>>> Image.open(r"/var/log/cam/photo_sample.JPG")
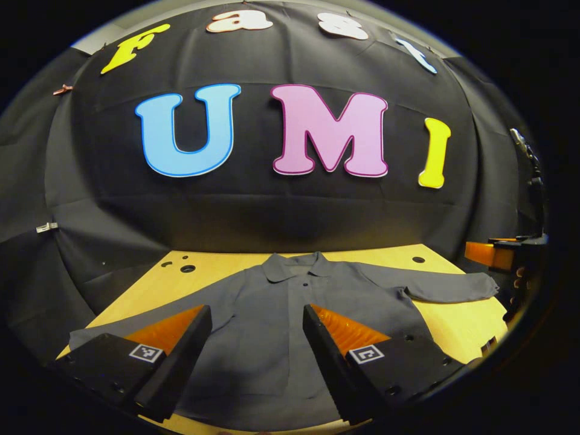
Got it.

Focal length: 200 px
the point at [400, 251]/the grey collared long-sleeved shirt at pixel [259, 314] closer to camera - the grey collared long-sleeved shirt at pixel [259, 314]
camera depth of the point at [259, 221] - 0.606m
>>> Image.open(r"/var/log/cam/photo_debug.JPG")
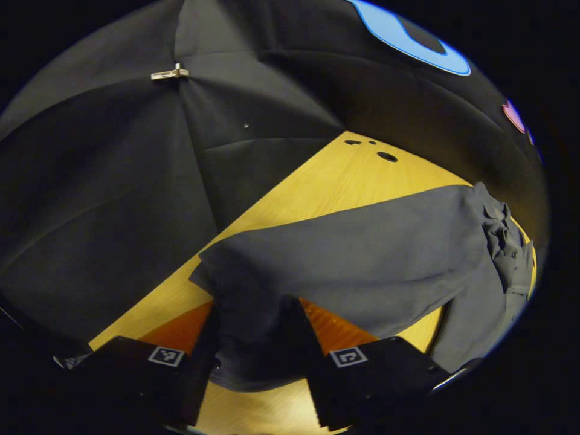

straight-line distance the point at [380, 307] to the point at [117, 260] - 0.556m
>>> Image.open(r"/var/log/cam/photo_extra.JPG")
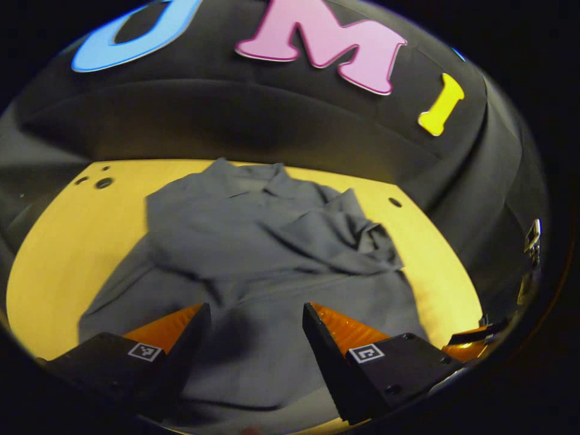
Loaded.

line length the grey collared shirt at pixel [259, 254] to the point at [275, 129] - 0.337m
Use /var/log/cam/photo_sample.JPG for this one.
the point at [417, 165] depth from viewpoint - 0.555m
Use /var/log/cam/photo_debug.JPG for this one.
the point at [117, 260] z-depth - 0.339m
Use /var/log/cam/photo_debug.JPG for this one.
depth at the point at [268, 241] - 0.175m
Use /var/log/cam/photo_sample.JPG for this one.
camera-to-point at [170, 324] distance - 0.093m
